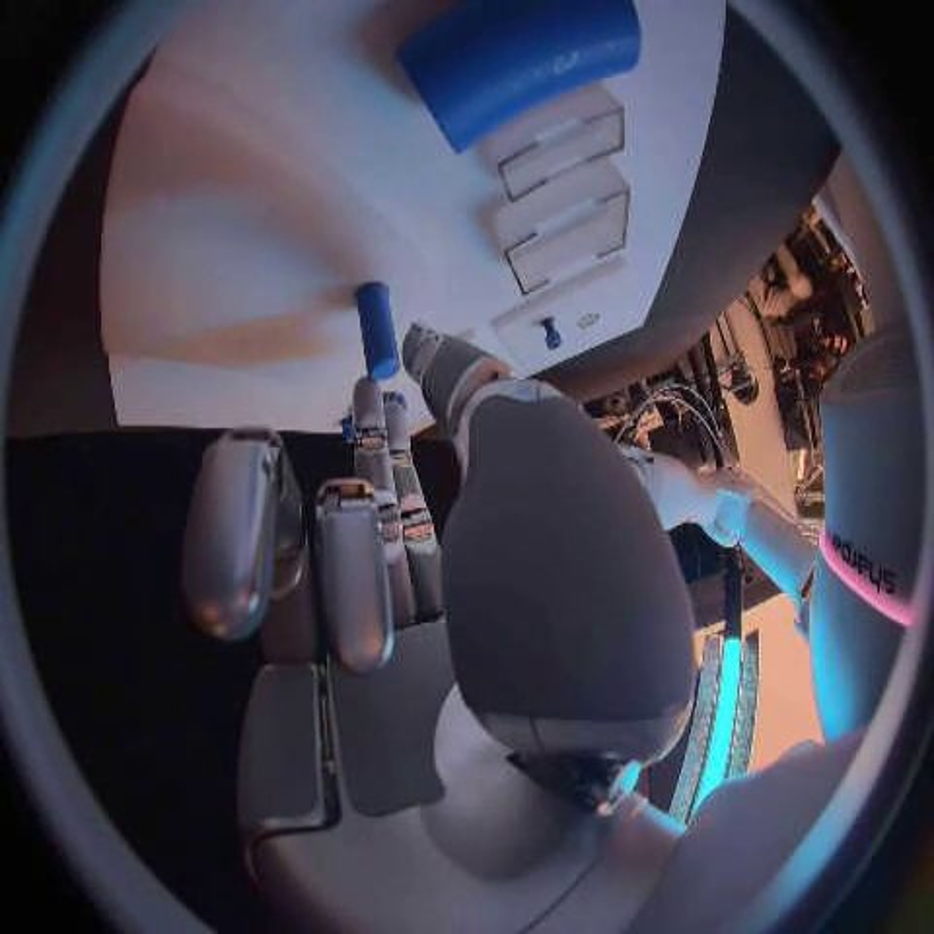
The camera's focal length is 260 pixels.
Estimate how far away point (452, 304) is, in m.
0.167
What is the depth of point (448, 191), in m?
0.091
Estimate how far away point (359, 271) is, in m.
0.115
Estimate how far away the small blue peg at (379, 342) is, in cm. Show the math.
Actual size: about 4.6 cm
Opposite edges: (370, 282), (385, 380)
Size in the image = sqrt((385 - 370)^2 + (380 - 282)^2) = 99 px
Distance from the camera = focal length * actual size / size in the image = 260 * 4.6 / 99 = 12.1 cm
